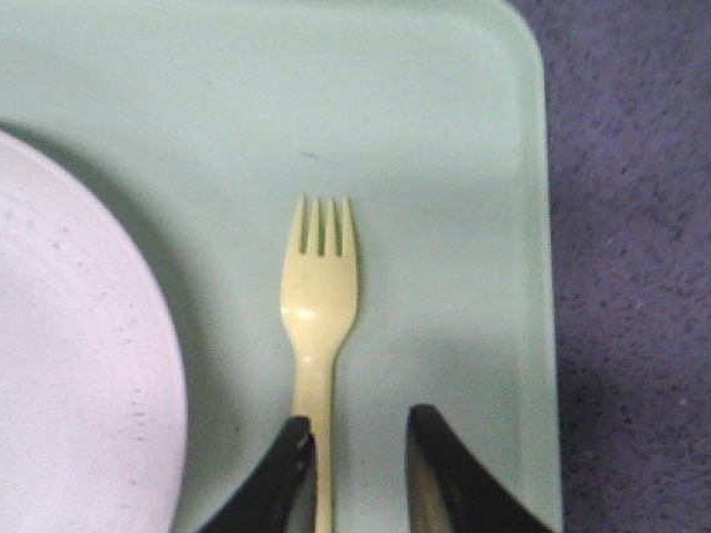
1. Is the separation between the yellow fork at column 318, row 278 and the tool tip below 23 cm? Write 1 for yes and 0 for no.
1
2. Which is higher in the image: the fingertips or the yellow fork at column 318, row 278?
the yellow fork at column 318, row 278
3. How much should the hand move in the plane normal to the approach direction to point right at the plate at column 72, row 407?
9.5 cm to the left, 3.6 cm down
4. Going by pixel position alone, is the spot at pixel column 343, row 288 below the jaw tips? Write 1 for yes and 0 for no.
0
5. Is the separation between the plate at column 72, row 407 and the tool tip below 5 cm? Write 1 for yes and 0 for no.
0
